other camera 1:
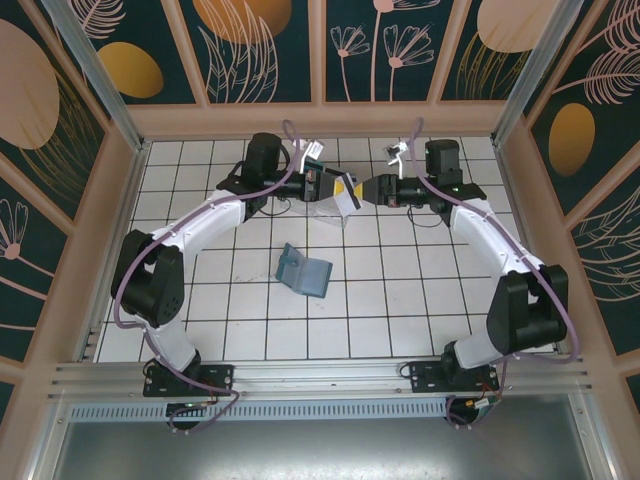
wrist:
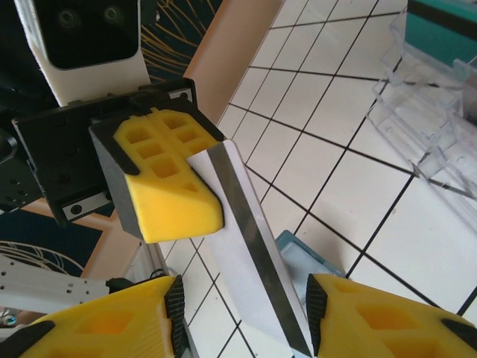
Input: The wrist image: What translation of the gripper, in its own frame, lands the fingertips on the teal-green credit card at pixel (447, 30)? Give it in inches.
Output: right: 6.5 / up: 3.0 / forward: 7.7
